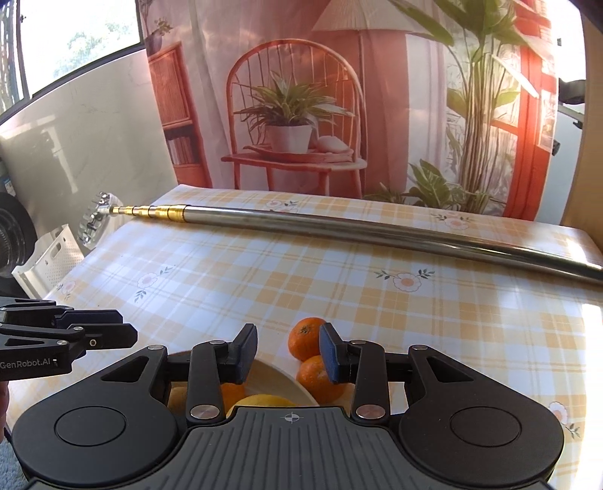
Prompt: Please tell me the depth of pixel (x=178, y=55) as seen from the camera. Measure in mm. No need to be exact.
Response: about 675mm

Prompt: Tell me the distance from the camera to pixel (x=425, y=368). Measure in mm. No need to be exact.
Response: about 73mm

Prompt: Let me know the depth of pixel (x=346, y=30). Measure in mm. No need to be exact.
Response: about 485mm

Prompt: Let me know the depth of pixel (x=357, y=222). Measure in mm. No need to be exact.
Response: about 345mm

Prompt: How far does pixel (x=413, y=155) lie from the point of view of this shot in mm? No need to be exact.
Response: about 629mm

Prompt: Are the camera and pixel (x=276, y=74) separated by more than 1100mm? Reply YES or NO.
Response: NO

